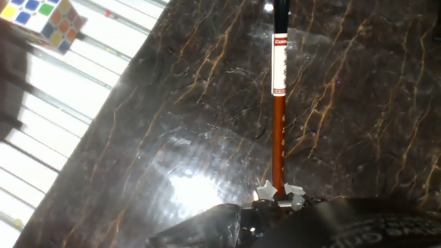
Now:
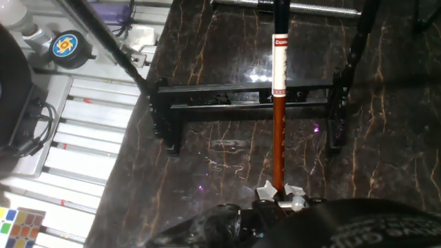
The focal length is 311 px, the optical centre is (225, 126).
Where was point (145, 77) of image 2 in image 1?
out of view
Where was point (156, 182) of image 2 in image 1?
[225, 20]
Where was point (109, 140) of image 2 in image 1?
out of view
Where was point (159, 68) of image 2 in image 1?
out of view
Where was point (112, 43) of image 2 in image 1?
out of view
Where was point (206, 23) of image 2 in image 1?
out of view
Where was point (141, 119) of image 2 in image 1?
out of view
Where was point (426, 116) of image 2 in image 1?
out of view
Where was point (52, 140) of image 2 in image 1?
out of view
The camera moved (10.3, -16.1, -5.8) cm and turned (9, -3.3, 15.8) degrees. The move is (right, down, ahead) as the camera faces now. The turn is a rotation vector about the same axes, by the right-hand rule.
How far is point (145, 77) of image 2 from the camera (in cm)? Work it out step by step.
Match in image 1: out of view, so can't triangulate
Depth ≈ 56.4 cm
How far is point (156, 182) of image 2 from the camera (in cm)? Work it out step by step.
Match in image 1: (225, 20)
Lens distortion: small
With the camera's turn undone = (225, 20) rotated by (-9, 3.3, -15.8) degrees = (221, 73)
Shift in y = 73 - 182 = -109 px
Pixels from centre = 73 - 126 = -53 px
Depth = (focal length · move down - pixels from centre · move ahead) / shift = (311 · (-16.1) - (-53) · (-5.8)) / (-109) = (-5007.1 - 307.4) / (-109) = -5314.5 / (-109) = 48.8 cm
